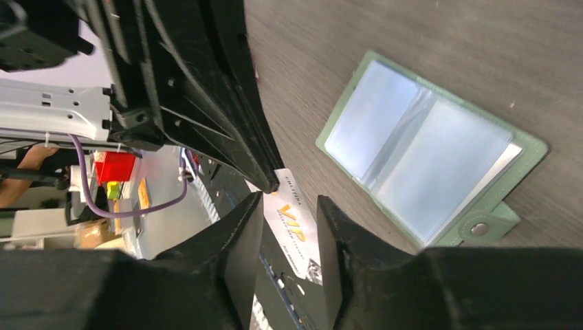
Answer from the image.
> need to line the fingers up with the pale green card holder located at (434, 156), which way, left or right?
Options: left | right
right
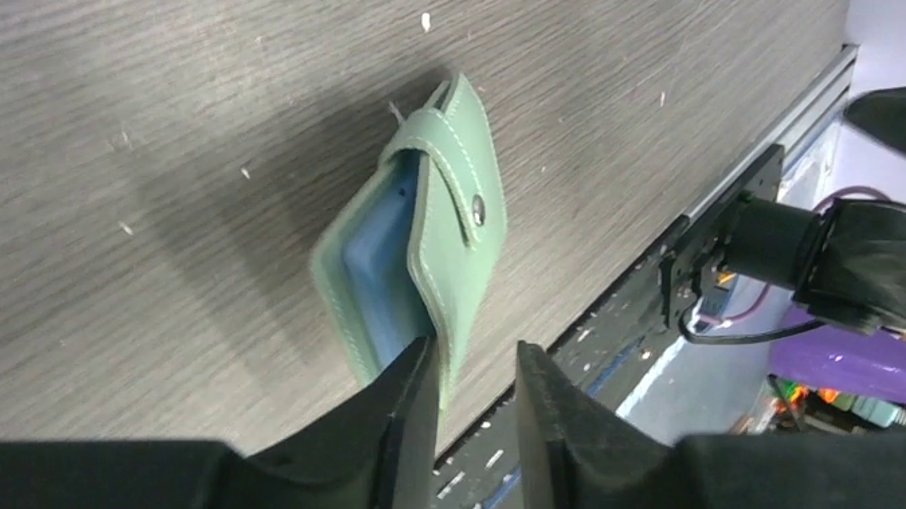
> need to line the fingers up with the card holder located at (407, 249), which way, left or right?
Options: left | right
left
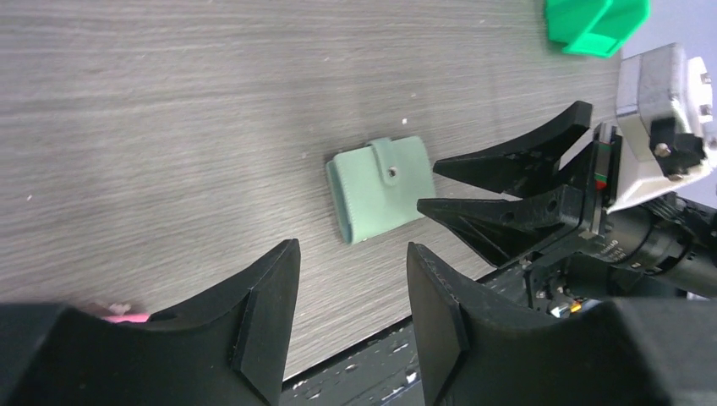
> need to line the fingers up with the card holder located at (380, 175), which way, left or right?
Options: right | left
right
